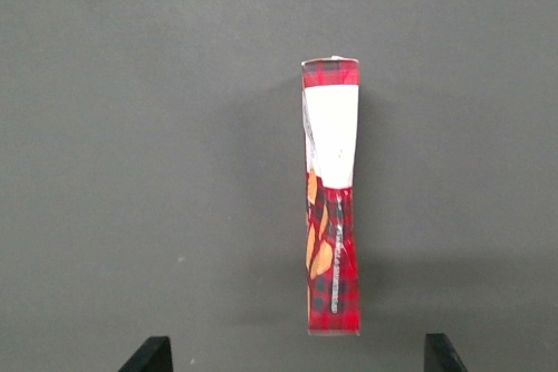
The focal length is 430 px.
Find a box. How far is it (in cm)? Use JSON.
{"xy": [333, 198], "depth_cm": 32.1}
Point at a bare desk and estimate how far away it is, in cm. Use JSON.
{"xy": [134, 151], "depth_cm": 42.1}
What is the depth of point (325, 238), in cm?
33.5
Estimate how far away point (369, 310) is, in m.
0.450
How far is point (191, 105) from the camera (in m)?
0.413
